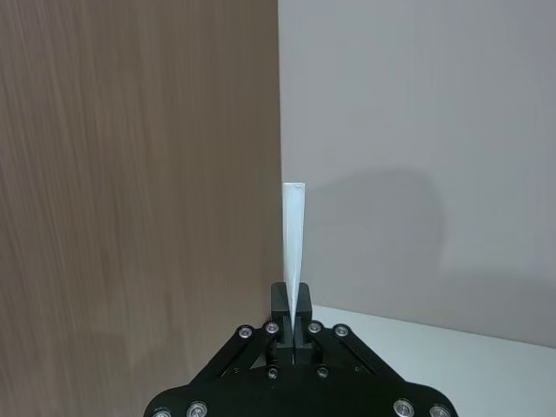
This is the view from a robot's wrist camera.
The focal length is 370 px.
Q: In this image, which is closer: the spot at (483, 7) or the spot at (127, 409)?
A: The spot at (127, 409).
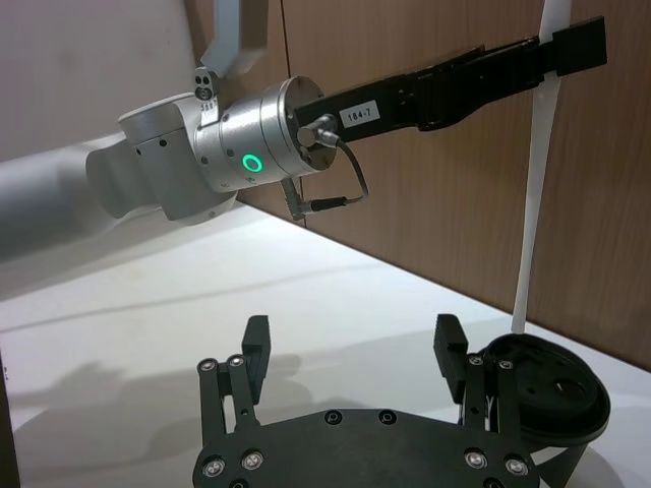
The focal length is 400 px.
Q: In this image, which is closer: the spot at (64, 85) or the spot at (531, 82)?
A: The spot at (531, 82).
